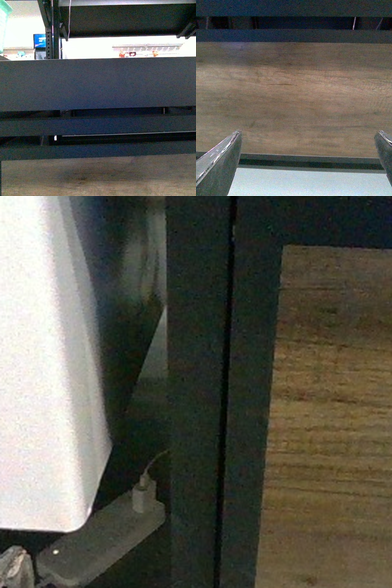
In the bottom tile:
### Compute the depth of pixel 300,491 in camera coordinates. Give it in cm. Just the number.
41.4

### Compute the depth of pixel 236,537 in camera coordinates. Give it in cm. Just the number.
44.1

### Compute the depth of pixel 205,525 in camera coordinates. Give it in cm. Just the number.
43.4

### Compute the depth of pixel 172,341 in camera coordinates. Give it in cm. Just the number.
35.7

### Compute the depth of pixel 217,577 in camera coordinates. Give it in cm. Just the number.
47.6

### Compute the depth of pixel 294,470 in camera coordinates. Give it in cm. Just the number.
40.6

